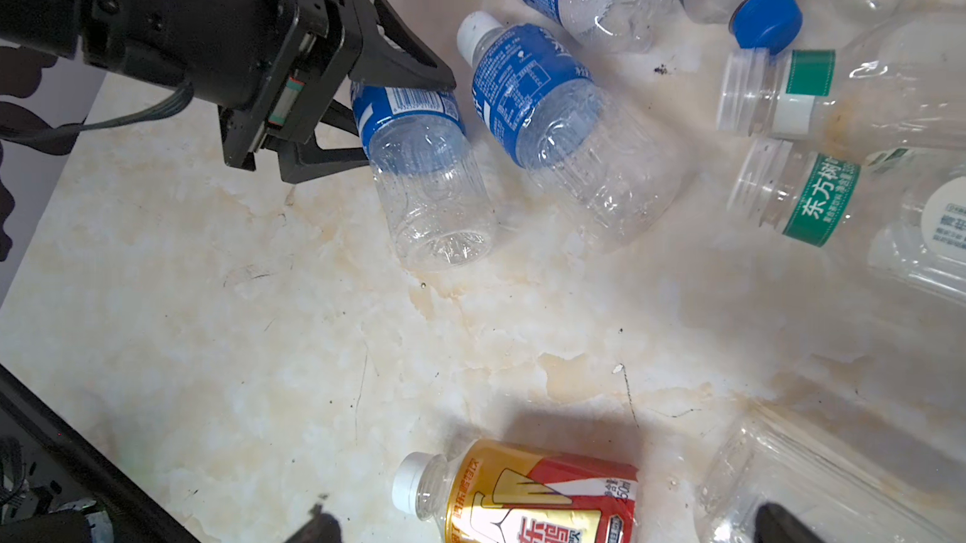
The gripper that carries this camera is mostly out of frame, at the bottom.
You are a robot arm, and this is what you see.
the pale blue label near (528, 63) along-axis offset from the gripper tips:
19.2 cm
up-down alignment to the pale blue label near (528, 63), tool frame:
Up 8.7 cm
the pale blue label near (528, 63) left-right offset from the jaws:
Left 0.7 cm
